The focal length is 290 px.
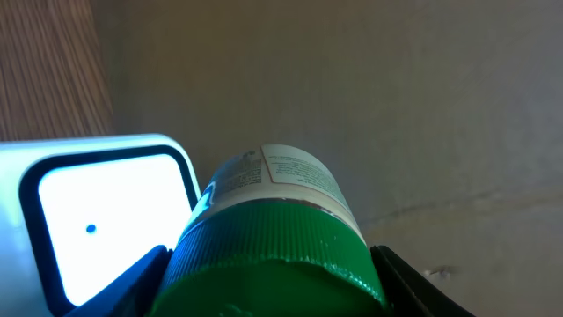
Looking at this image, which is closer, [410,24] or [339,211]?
[339,211]

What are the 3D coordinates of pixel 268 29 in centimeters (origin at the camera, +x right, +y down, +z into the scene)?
(-0.9, -10.8, 24.1)

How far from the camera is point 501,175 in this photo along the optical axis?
183mm

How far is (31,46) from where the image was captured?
20.7 cm

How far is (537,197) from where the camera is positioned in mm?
178

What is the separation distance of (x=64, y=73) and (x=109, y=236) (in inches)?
6.48

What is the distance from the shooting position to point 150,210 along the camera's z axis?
156 mm

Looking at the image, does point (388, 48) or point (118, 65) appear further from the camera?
point (118, 65)

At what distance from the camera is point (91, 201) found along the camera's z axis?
0.434ft

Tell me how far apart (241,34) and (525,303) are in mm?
281

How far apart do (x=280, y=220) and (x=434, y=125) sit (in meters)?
0.167

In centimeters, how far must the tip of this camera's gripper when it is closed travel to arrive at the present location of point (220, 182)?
3.4

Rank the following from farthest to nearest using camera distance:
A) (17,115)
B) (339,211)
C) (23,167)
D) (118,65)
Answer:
(118,65), (17,115), (23,167), (339,211)

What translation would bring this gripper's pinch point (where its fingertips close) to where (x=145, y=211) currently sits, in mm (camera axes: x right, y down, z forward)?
(-72, -5, 59)

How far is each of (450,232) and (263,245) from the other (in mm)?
173

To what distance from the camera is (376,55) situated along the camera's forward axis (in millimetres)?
212

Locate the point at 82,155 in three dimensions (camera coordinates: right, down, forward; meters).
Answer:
(-0.091, -0.001, 0.130)

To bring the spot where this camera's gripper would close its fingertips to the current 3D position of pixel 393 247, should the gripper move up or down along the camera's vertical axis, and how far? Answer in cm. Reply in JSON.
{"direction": "down", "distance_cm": 2.9}

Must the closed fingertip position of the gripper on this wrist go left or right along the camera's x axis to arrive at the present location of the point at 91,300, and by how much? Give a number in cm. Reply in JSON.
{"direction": "left", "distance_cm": 4.0}

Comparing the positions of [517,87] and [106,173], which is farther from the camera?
[517,87]

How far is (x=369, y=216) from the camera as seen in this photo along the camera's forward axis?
0.673 feet

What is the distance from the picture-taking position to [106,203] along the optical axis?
138 millimetres

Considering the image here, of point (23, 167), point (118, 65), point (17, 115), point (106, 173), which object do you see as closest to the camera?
point (23, 167)

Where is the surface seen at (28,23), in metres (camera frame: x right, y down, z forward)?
(-0.185, -0.099, 0.210)

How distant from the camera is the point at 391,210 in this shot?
20.1 centimetres

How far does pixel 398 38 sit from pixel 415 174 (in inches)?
3.95

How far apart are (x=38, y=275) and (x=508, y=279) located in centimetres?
25.0
